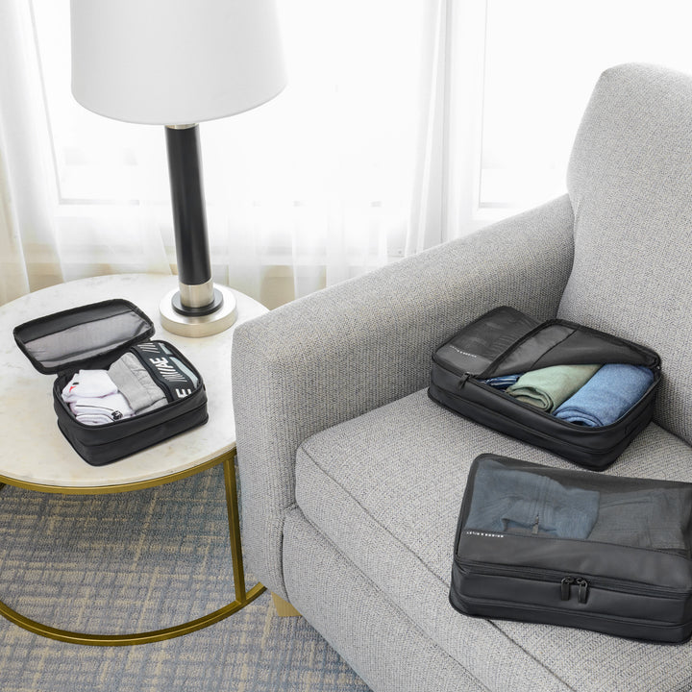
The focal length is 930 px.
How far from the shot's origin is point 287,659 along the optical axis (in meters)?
1.62

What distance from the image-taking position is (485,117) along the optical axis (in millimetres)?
2186

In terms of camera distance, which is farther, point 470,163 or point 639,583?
point 470,163

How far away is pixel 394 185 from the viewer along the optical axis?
219 cm

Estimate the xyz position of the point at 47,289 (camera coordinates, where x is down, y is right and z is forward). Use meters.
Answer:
(-0.12, -0.63, 1.96)

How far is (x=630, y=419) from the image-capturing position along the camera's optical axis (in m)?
1.37

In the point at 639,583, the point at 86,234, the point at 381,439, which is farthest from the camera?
the point at 86,234

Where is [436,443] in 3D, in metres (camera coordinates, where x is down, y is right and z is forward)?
(0.15, 0.14, 1.45)

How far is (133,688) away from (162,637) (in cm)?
11

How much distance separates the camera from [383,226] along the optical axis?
222 centimetres

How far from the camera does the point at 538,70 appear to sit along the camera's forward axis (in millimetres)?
2104

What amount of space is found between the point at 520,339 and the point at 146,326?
71 centimetres

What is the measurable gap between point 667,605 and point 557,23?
1384 millimetres

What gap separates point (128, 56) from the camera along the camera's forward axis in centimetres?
143

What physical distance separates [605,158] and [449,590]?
82cm

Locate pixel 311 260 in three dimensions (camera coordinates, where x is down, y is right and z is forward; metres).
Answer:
(-0.21, -0.08, 2.29)

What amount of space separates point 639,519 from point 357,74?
49.5 inches

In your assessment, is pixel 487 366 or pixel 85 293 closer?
pixel 487 366

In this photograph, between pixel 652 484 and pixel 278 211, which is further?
pixel 278 211

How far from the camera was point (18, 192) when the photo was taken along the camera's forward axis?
2.23 m

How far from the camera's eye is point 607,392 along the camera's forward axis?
140 centimetres

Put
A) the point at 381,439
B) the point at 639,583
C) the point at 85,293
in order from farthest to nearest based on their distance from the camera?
the point at 85,293 > the point at 381,439 > the point at 639,583

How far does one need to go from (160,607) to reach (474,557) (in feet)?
2.54
